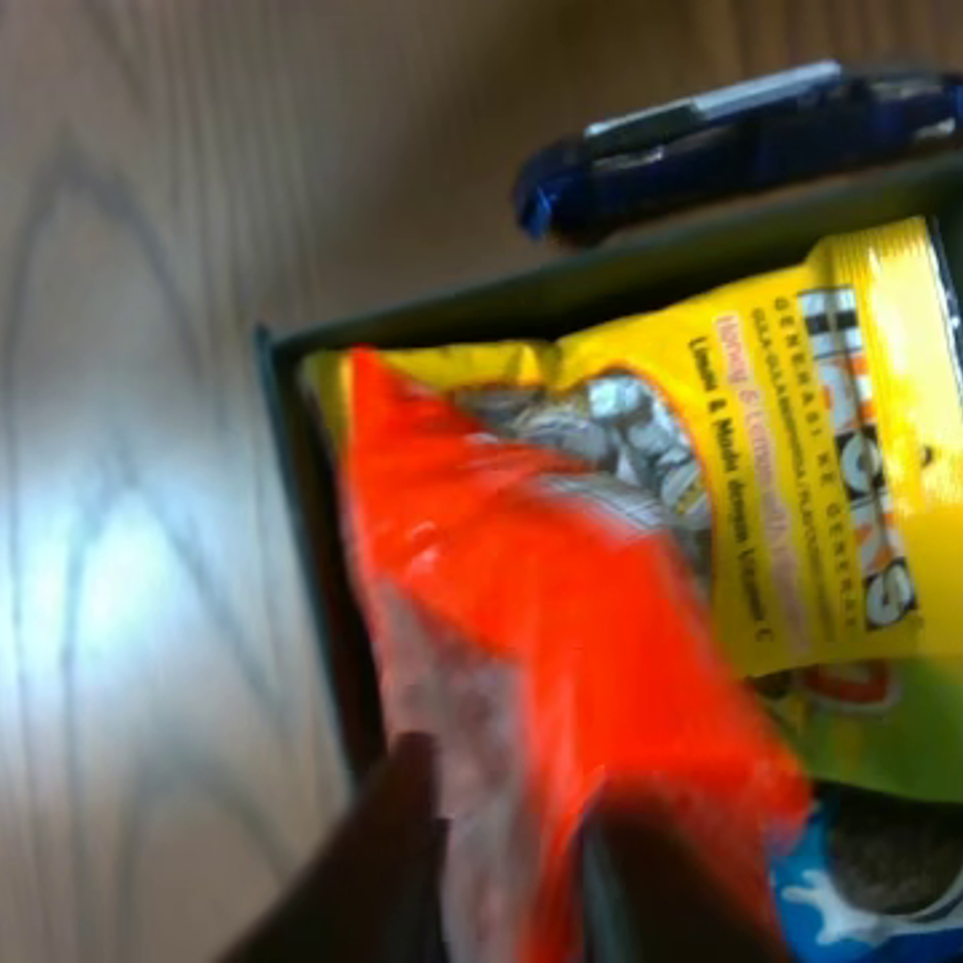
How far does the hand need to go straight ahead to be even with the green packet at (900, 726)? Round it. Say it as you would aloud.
Ten centimetres
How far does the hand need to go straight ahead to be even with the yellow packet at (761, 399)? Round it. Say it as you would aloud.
Thirteen centimetres
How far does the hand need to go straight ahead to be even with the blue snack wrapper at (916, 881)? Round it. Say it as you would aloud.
Eight centimetres
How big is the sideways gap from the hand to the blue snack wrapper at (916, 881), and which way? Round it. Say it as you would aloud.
Right by eleven centimetres
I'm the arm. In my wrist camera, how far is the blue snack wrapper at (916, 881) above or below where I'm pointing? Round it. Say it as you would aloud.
Down by eleven centimetres
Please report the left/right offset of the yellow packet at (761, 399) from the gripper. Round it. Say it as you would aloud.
Right by seven centimetres
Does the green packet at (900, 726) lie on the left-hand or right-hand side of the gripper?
Right
